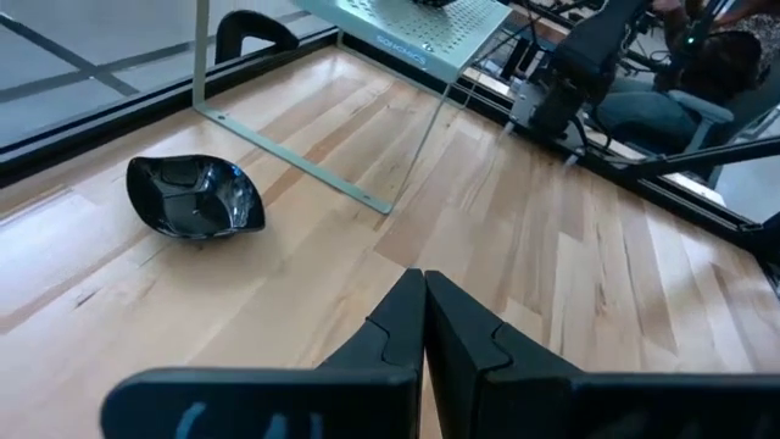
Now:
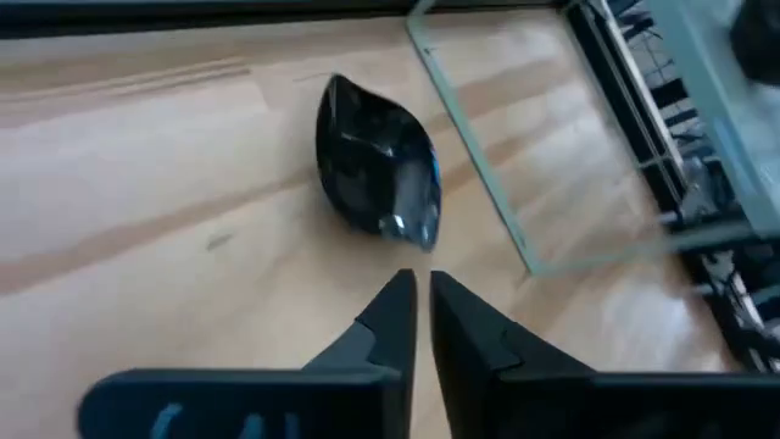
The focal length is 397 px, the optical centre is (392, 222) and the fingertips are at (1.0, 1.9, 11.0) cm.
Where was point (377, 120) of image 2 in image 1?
[194, 175]
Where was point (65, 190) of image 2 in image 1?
out of view
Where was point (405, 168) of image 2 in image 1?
[222, 190]
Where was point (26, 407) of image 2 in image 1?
out of view
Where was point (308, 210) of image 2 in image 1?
[157, 250]
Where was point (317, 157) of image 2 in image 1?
[141, 217]
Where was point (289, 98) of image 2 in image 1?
[111, 192]
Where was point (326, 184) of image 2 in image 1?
[162, 230]
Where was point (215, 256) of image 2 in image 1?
[83, 310]
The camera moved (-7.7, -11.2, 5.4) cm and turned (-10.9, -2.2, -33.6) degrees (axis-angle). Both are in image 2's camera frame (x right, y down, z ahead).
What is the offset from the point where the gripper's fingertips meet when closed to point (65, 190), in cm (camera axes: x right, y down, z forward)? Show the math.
In image 1: out of view, so can't triangulate
Depth ≈ 15.1 cm
Right of the camera ≈ -12.7 cm
Down from the camera ≈ -1.2 cm
Offset = (right, down, depth) - fingertips = (-12.7, -1.2, 15.1) - (1.0, 1.9, 11.0) = (-13.7, -3.1, 4.1) cm
Between the fingers? no
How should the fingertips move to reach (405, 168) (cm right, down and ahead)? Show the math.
In image 1: (222, 190)
Lens distortion: small
Without the rotation = (222, 190) rotated by (10.9, 2.2, 33.6) degrees = (300, 27)
Parallax in y = 27 - 168 = -141 px
Pixels from centre = 27 - 222 = -195 px
Depth = (focal length · move down - pixels from centre · move ahead) / parallax = (397 · (-11.2) - (-195) · 5.4) / (-141) = (-4446.4 - (-1053)) / (-141) = -3393.4 / (-141) = 24.1 cm
Right of the camera = (x - centre x) · depth / focal length = (405 - 392) · 24.1 / 397 = 0.8 cm
Down from the camera = (y - centre y) · depth / focal length = (168 - 222) · 24.1 / 397 = -3.3 cm
Offset = (right, down, depth) - fingertips = (0.8, -3.3, 24.1) - (1.0, 1.9, 11.0) = (-0.2, -5.2, 13.1) cm
Between the fingers? no
